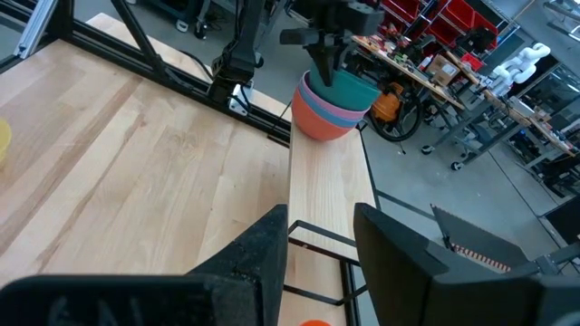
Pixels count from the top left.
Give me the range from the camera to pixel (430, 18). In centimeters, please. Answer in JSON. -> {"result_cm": 392.4}
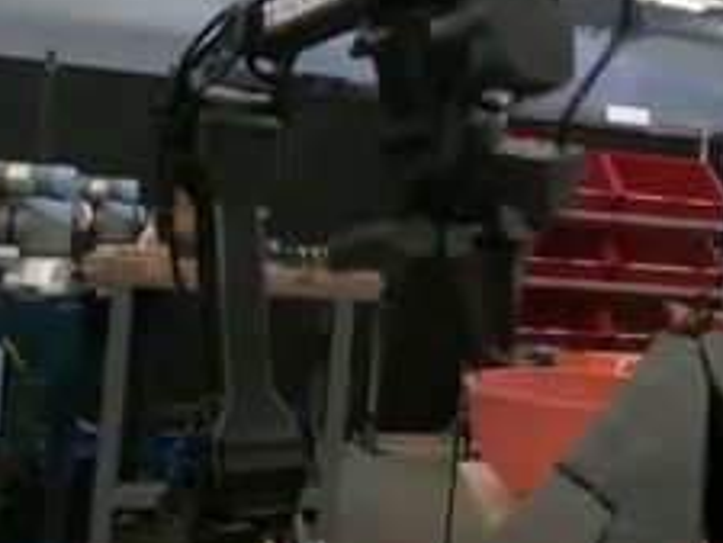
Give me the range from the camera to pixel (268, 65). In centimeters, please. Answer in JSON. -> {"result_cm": 78.6}
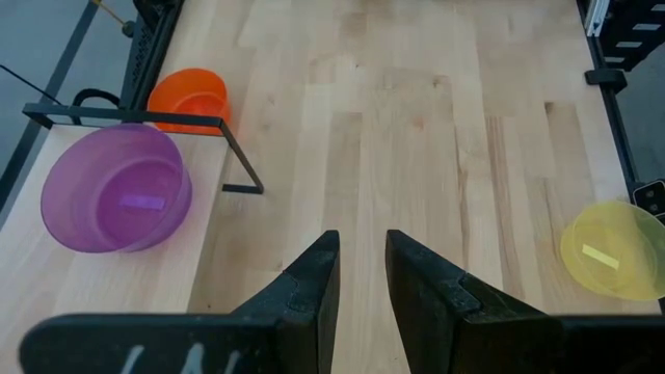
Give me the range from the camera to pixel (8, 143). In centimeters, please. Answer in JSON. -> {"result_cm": 146.1}
